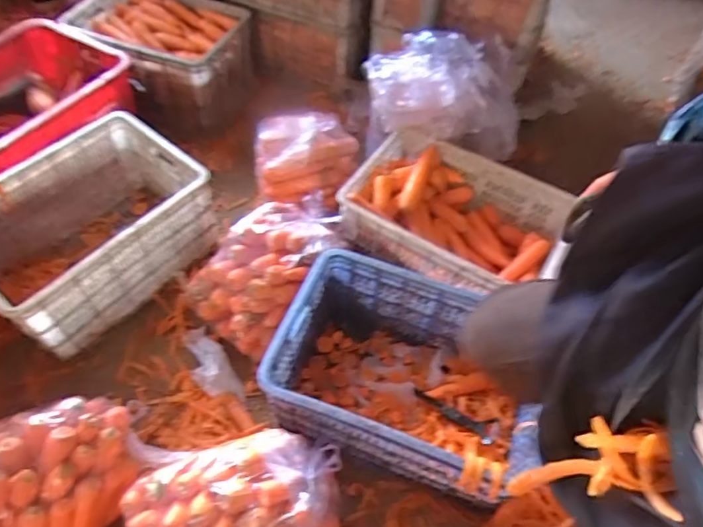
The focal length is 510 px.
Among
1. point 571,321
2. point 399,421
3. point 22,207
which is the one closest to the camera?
point 571,321

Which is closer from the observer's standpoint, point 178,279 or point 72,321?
point 72,321

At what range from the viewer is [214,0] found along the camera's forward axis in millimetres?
2199

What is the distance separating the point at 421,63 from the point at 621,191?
41.62 inches

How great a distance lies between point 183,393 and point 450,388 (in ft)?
2.13

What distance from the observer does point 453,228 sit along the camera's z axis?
1454 mm

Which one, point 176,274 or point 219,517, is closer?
point 219,517

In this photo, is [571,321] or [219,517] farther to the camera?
[219,517]

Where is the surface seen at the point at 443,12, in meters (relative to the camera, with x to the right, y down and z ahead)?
(0.305, -0.833, 1.701)

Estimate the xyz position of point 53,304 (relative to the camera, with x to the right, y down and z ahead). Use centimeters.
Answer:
(-65.5, 9.1, 110.0)

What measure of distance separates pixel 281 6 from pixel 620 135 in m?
1.51

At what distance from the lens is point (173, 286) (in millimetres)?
1456

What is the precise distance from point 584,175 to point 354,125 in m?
0.92

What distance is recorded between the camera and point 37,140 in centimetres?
146.4

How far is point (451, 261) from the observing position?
1.22 metres

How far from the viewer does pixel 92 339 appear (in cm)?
130.1

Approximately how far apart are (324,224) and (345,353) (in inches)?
13.45

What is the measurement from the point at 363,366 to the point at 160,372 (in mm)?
512

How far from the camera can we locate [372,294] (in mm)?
1265

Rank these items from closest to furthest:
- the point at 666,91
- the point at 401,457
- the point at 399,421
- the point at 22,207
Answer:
the point at 401,457 < the point at 399,421 < the point at 22,207 < the point at 666,91

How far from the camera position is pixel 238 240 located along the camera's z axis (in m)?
1.25

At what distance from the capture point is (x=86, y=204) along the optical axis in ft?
5.02

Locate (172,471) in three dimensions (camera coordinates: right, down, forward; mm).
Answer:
(-334, 386, 938)
